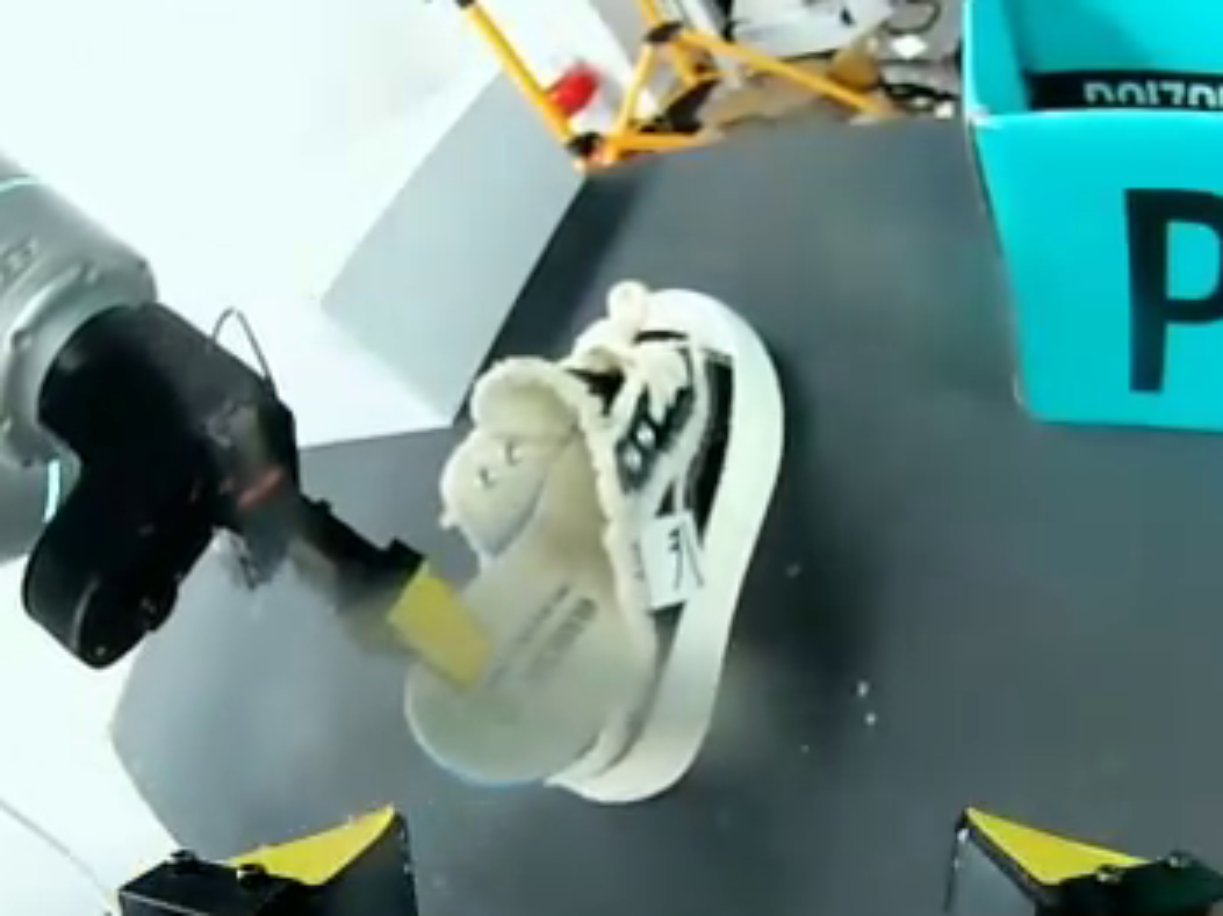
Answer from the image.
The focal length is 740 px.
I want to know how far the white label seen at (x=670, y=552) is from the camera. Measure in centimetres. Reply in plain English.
The estimated depth of the white label seen at (x=670, y=552) from the camera is 28.5 centimetres.
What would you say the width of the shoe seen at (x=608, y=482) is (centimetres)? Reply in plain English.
The real-world width of the shoe seen at (x=608, y=482) is close to 12.9 centimetres.
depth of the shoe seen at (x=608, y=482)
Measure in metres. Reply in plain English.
The range from the camera to the shoe seen at (x=608, y=482) is 0.265 metres.
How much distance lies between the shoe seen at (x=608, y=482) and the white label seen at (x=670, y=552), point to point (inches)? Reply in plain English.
The Euclidean distance from the shoe seen at (x=608, y=482) to the white label seen at (x=670, y=552) measures 1.5 inches.
